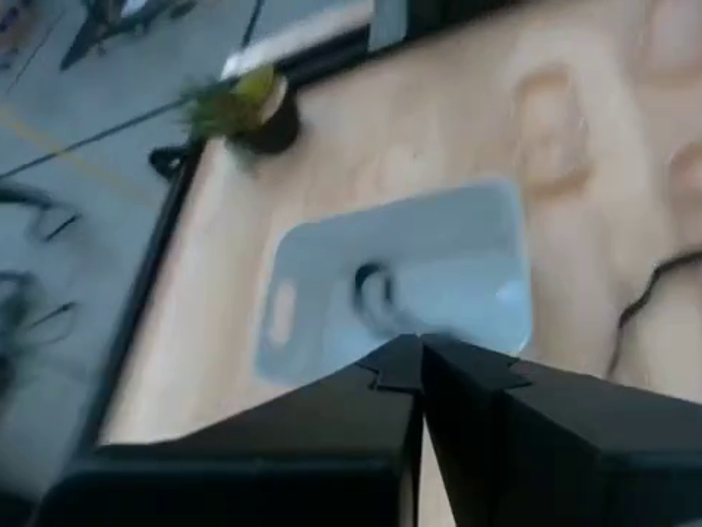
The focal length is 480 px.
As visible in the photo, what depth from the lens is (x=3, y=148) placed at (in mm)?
4104

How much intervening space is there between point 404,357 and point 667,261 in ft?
1.019

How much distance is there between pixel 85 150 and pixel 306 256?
3.489 meters

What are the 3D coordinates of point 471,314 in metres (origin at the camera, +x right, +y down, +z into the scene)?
(0.094, 0.039, 0.364)

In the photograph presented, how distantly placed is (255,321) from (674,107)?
416 mm

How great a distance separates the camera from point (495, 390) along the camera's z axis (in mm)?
66

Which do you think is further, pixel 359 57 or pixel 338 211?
pixel 359 57

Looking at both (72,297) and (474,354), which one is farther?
(72,297)

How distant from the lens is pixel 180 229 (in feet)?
2.060

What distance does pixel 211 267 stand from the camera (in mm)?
553

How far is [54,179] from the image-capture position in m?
3.286

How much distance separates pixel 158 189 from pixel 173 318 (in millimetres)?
2227

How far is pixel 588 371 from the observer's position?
30.4 centimetres

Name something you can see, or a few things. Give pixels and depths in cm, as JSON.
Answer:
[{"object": "bin", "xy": [337, 278], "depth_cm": 43.0}]

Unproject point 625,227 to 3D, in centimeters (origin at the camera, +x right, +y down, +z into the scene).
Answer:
(20.3, -2.7, 34.1)

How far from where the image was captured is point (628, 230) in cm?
33.9

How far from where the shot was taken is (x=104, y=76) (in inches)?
152.40
